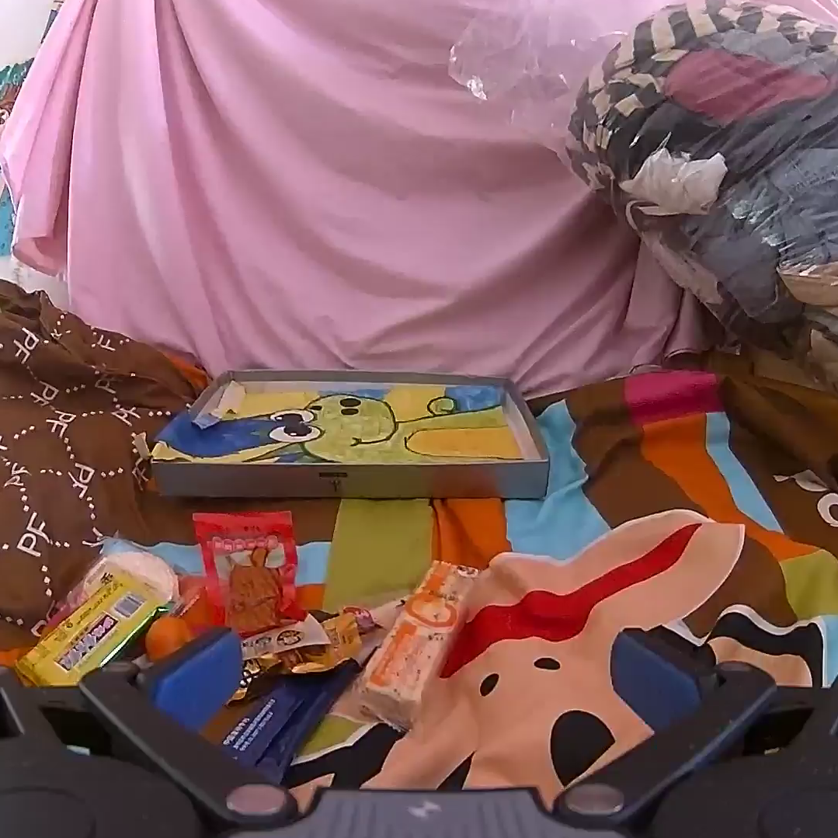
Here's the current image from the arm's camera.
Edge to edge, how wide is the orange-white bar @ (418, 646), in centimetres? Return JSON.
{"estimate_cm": 3.5}
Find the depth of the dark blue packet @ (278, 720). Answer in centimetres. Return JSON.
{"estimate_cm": 27.9}
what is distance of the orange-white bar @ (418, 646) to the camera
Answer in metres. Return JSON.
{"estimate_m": 0.319}
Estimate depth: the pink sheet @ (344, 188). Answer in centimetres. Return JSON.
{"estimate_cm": 64.4}
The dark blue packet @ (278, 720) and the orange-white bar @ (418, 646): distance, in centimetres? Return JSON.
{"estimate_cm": 8.9}
